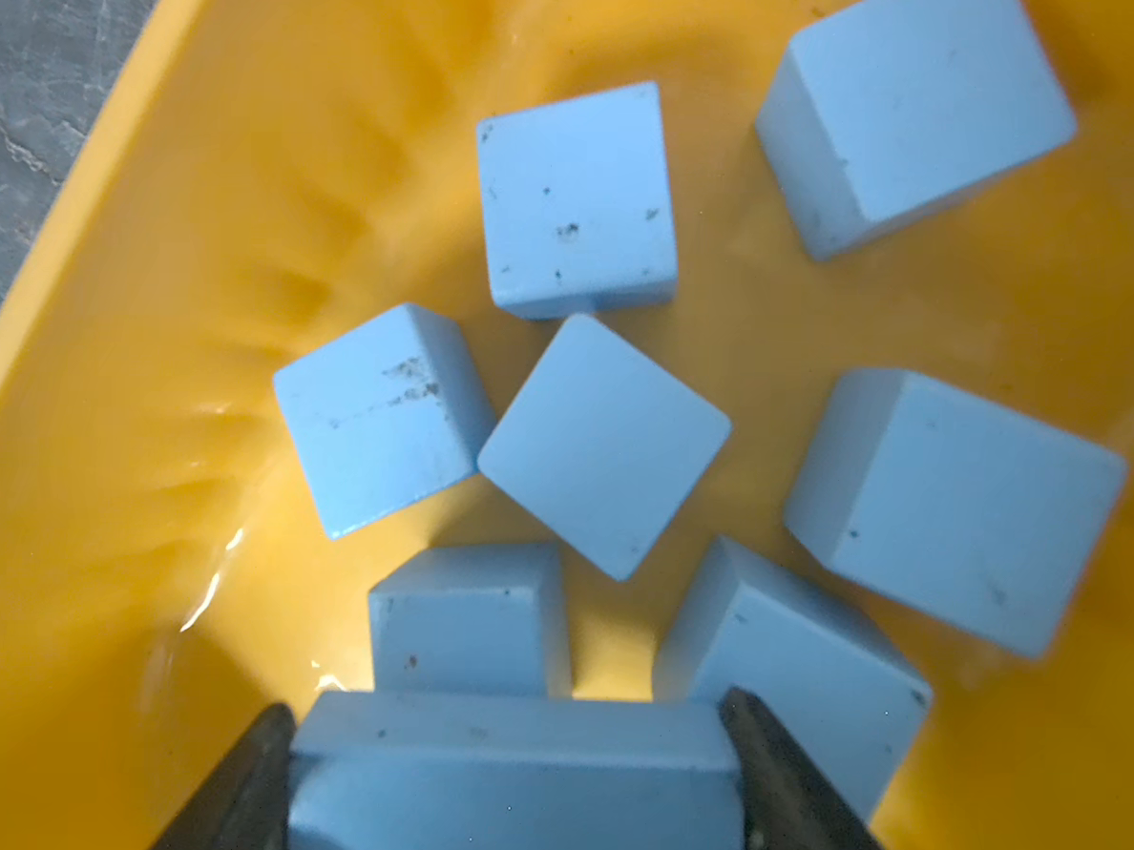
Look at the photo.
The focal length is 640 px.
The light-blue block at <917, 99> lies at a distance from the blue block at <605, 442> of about 6.5 cm.
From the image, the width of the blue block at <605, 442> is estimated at 3.0 cm.
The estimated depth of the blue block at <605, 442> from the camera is 10.0 cm.
